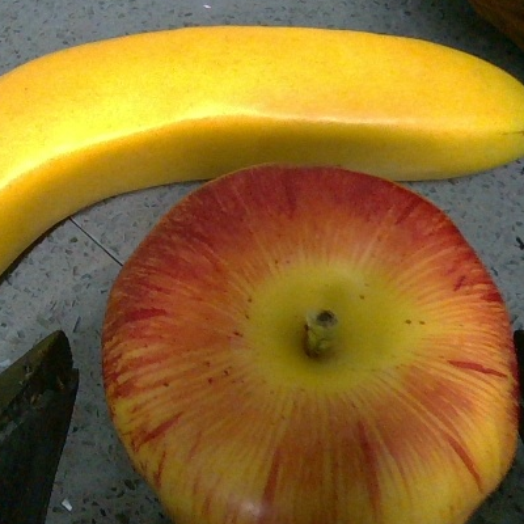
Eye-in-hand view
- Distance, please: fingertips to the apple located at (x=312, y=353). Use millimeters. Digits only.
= 27
